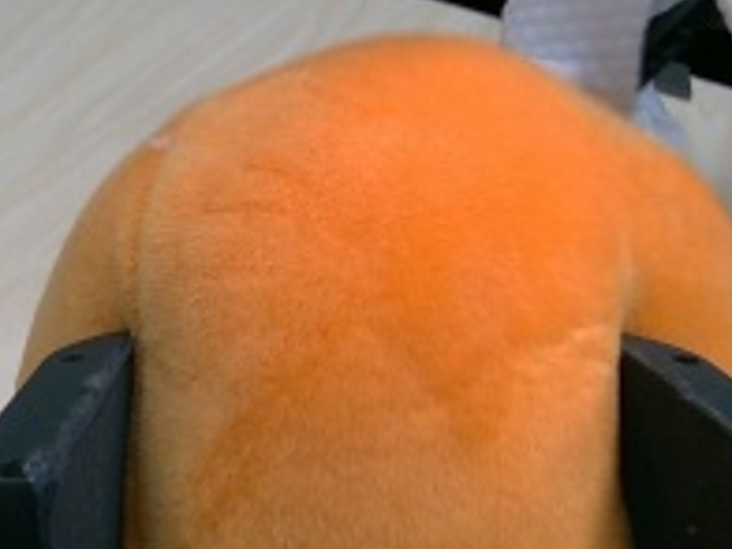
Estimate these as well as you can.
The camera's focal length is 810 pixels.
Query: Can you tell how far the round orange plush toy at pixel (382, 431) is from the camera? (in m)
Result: 0.081 metres or so.
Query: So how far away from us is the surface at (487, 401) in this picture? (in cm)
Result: It's 8.4 centimetres away.
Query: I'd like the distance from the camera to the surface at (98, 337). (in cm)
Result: The depth is 9.0 centimetres.
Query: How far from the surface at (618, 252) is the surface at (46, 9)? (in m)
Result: Roughly 0.343 metres.
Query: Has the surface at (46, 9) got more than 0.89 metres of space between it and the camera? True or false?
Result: False
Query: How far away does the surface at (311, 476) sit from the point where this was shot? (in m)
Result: I'd estimate 0.080 metres.
